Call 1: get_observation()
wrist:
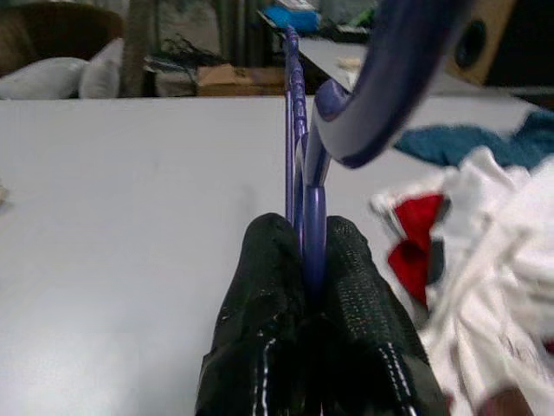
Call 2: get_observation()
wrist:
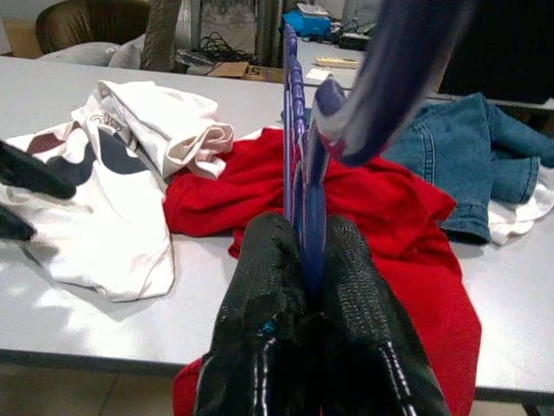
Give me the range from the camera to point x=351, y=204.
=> Depth: 304 millimeters.
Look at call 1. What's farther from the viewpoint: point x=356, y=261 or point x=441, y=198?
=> My answer is point x=441, y=198.
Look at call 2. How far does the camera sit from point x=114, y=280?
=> Somewhere near 269 millimeters.
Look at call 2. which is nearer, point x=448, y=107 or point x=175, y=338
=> Point x=175, y=338 is nearer.
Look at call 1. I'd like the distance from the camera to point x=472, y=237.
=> Approximately 258 millimeters.
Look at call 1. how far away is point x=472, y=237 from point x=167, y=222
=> About 262 millimeters.
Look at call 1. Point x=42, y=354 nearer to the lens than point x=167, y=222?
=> yes
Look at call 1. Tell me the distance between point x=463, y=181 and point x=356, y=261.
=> Roughly 289 millimeters.
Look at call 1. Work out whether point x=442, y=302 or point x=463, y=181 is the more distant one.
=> Point x=463, y=181 is the farther one.
